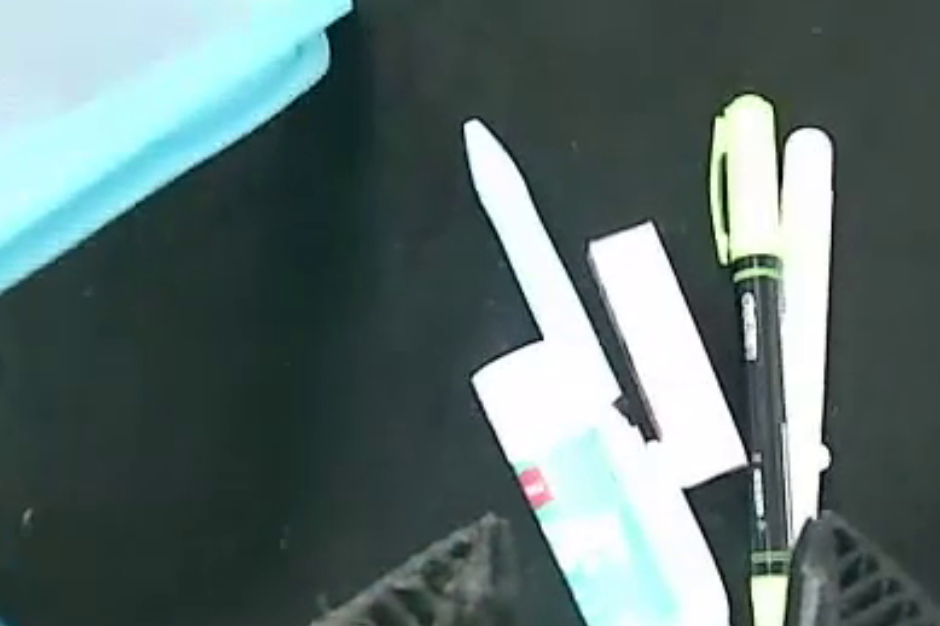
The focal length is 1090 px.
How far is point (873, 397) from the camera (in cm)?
27.7
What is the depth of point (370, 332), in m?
0.264
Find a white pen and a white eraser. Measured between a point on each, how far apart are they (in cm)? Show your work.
White pen: pixel (518, 242), depth: about 27.0 cm
White eraser: pixel (663, 351), depth: about 26.7 cm
Gap in the image plane: about 4.5 cm
Depth gap = 27.0 - 26.7 = 0.3 cm
Total distance = sqrt(gap in the image plane^2 + depth gap^2) = sqrt(4.5^2 + 0.3^2) = 4.5 cm
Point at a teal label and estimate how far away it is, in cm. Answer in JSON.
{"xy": [595, 530], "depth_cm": 25.9}
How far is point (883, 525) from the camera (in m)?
0.274
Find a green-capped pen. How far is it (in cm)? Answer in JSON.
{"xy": [759, 375], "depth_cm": 26.5}
